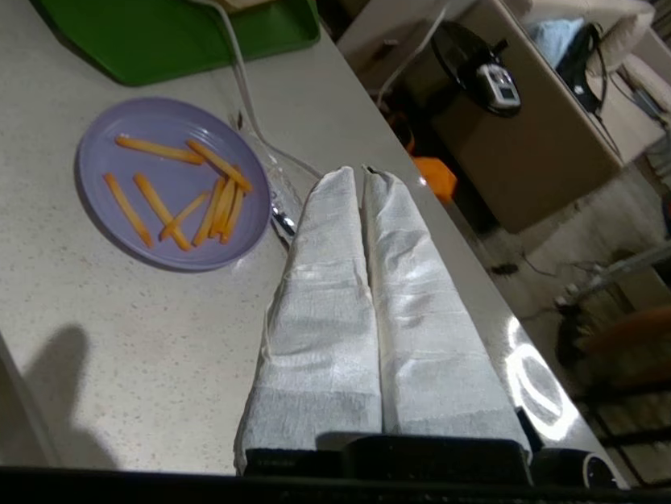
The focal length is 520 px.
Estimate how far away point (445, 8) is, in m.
1.322
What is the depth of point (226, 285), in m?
0.498
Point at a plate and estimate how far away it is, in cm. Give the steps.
Position in the image: (112, 149)
Edge pixels: (90, 126), (255, 244)
Size in the image = sqrt((255 - 90)^2 + (244 - 126)^2) = 203 px
Physical size: about 18.7 cm
Distance from the camera = focal length * physical size / size in the image = 520 * 18.7 / 203 = 47.9 cm
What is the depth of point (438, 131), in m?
1.548
